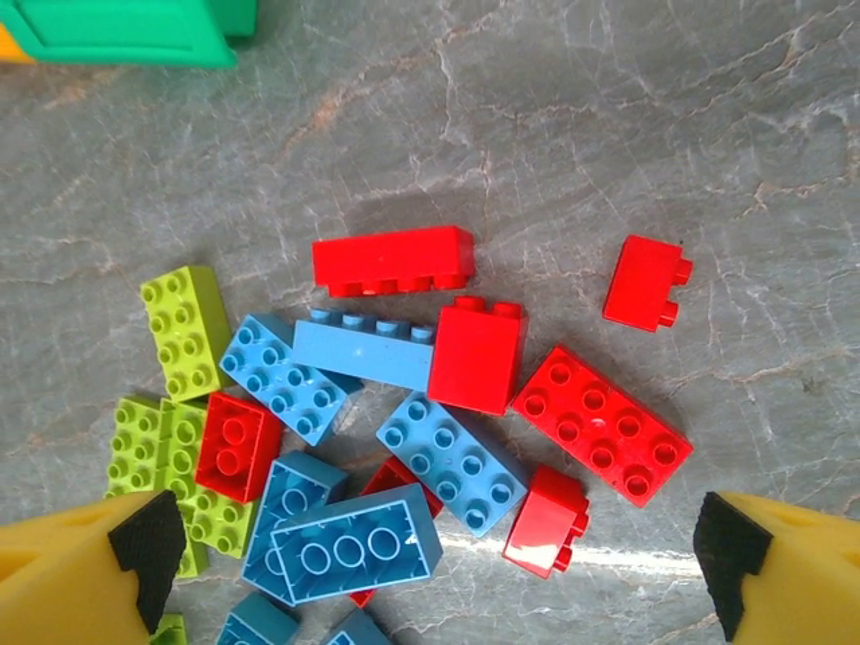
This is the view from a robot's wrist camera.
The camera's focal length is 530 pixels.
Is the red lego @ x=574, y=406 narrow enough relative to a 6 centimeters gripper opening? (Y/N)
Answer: Y
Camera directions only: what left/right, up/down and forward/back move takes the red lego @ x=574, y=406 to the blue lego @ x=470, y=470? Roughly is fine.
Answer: left by 4 centimeters, down by 3 centimeters and forward by 1 centimeter
